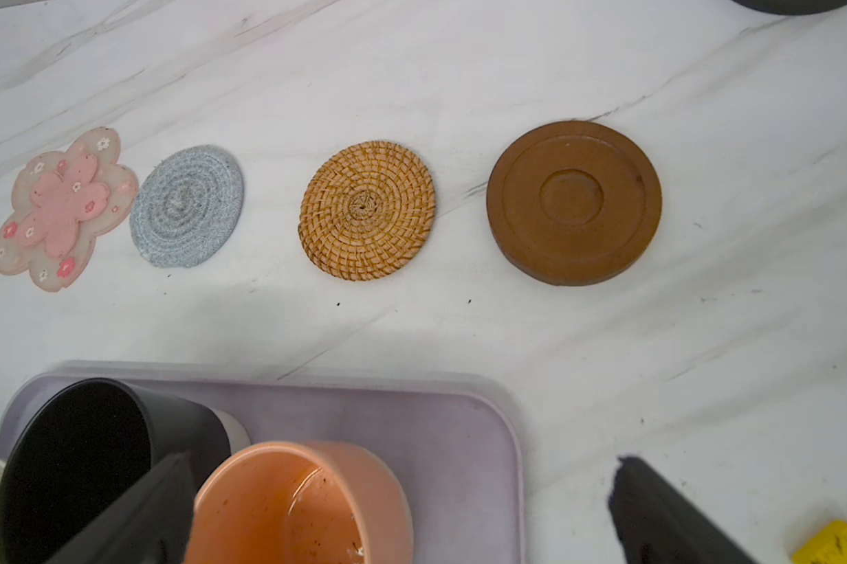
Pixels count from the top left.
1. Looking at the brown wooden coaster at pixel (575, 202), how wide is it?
approximately 108 mm
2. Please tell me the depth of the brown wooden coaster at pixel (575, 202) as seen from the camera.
approximately 306 mm
